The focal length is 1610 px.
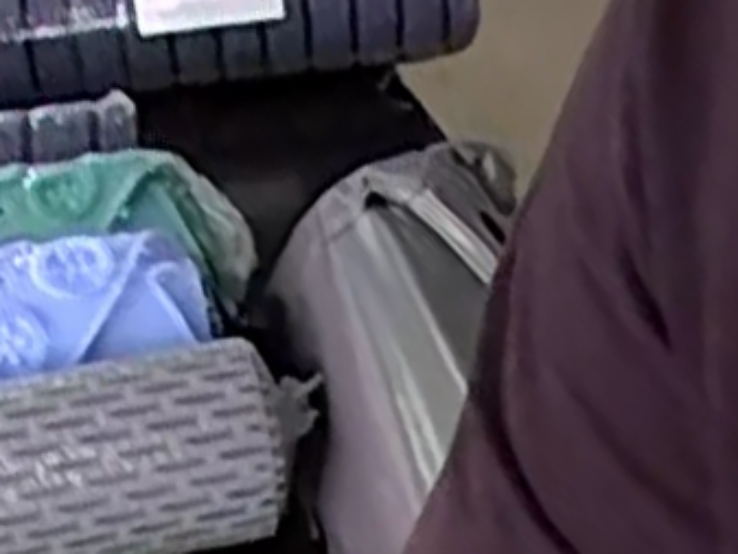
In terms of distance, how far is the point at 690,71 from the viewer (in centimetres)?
23.8

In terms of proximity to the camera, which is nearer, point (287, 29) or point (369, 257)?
point (369, 257)

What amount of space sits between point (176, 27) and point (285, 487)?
513 millimetres

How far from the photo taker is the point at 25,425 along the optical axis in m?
0.637

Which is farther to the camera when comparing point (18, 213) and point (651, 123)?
point (18, 213)

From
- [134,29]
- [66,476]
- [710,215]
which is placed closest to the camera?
[710,215]

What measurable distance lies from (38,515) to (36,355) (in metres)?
0.090

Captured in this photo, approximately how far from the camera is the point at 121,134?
0.898 metres

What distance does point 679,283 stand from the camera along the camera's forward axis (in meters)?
0.238

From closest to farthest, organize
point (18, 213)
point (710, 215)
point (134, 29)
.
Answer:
1. point (710, 215)
2. point (18, 213)
3. point (134, 29)

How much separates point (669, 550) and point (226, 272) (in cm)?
59.3

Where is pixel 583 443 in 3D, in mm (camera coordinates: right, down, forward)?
(34, 26, 260)

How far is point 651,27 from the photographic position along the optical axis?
248mm

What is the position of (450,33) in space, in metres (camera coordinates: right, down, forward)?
(0.056, -0.169, 1.125)

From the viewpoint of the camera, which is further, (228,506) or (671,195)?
(228,506)

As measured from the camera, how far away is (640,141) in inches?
9.73

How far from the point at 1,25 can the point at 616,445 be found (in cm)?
91.0

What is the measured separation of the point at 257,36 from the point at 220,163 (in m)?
0.115

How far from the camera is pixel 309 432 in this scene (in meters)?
0.694

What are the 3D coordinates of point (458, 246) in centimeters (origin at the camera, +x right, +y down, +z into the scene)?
(3.9, -1.3, 70.3)

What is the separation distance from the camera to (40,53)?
3.601 feet

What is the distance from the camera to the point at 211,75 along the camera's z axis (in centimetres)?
112.7

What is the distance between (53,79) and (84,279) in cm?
41.8
